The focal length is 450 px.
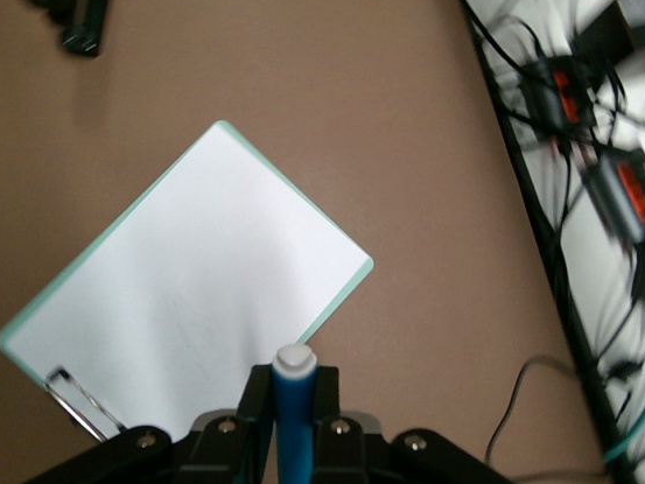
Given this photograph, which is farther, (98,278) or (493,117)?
(493,117)

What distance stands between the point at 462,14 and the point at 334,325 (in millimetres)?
374

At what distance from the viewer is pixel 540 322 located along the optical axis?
1.559ft

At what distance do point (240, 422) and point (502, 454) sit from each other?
43.0cm

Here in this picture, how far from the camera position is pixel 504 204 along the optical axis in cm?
48.4

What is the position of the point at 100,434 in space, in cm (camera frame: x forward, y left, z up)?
(42.8, 20.9, -18.1)

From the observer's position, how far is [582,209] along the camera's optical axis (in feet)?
1.59

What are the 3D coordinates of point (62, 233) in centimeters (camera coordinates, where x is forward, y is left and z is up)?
(44.9, 25.9, 0.8)

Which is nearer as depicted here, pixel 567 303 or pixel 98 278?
pixel 98 278

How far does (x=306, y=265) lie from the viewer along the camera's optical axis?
462 mm

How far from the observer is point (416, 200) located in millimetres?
477

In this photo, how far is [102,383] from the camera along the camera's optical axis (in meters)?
0.44

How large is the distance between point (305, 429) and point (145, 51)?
44.5 centimetres

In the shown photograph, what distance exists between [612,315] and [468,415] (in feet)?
0.62

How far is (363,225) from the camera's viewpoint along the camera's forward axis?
0.47 m

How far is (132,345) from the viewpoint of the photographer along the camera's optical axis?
442 millimetres

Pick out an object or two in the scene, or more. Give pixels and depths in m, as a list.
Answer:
- blue marker (294, 416): 0.163 m

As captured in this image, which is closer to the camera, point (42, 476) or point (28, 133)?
point (42, 476)
